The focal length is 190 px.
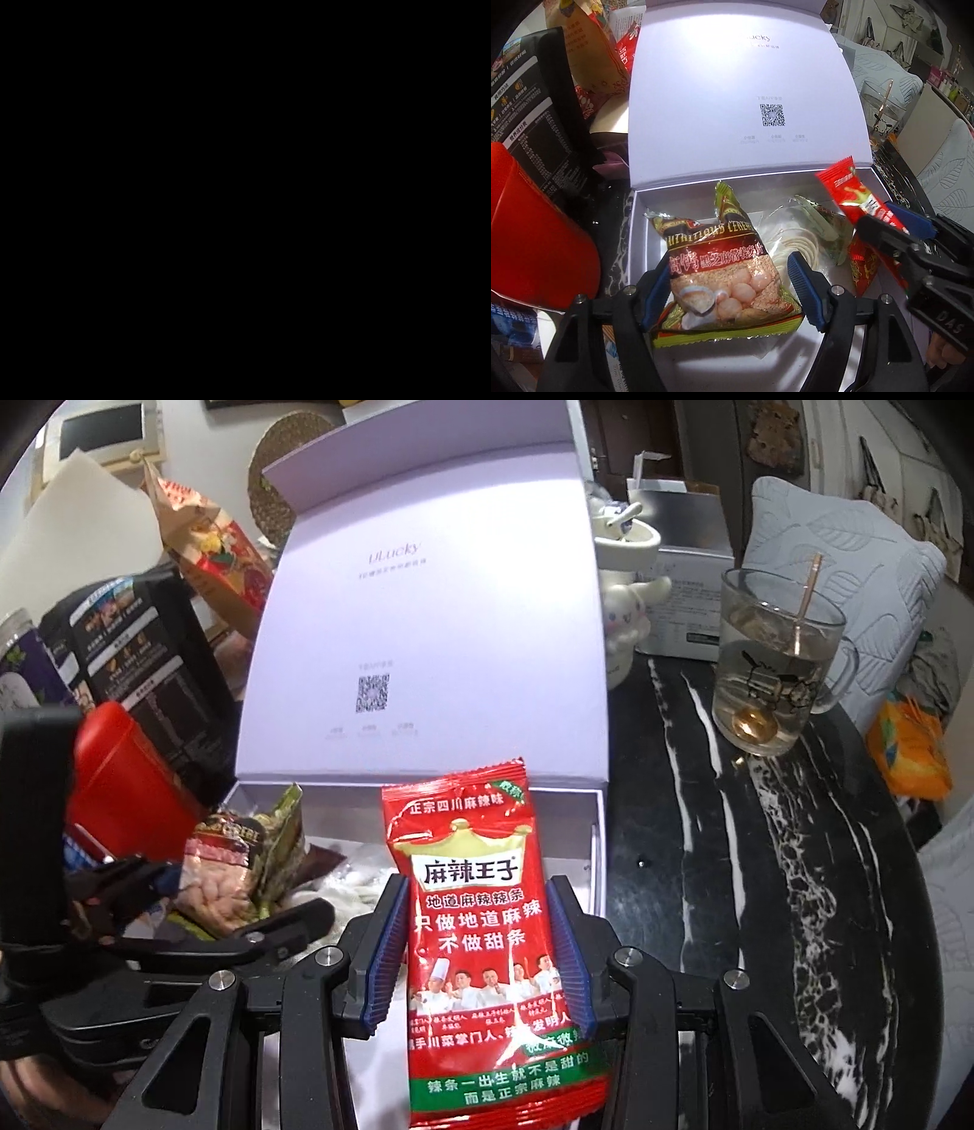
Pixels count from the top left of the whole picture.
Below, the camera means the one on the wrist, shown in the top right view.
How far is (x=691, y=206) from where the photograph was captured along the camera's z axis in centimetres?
15.0

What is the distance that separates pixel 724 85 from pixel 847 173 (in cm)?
11.8

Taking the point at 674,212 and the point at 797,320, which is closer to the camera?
the point at 797,320

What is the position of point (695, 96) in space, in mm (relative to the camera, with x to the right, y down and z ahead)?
(-27, -80, 120)

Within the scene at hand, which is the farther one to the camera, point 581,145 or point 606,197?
point 606,197

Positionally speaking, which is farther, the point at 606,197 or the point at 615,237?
the point at 606,197

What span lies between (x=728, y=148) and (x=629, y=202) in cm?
13.0

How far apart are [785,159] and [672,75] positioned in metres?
0.112

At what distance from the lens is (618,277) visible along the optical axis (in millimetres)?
140

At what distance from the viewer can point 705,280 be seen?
0.245 ft

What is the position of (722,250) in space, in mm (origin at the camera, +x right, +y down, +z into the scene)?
(-4, 21, 81)

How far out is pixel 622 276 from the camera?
0.142m

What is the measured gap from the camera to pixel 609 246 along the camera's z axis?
15.6 centimetres

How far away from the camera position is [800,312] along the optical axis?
7.8cm

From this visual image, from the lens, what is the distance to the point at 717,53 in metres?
0.117

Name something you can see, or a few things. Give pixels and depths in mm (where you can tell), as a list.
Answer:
- red container [536,251]
- cereal packet [720,271]: 77 mm
- white box [639,229]: 118 mm
- black package [536,121]
- green-clear packet [826,226]
- small red packet [861,265]: 116 mm

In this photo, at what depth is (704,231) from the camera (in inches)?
3.40

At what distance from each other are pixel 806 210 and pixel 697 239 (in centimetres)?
10.9
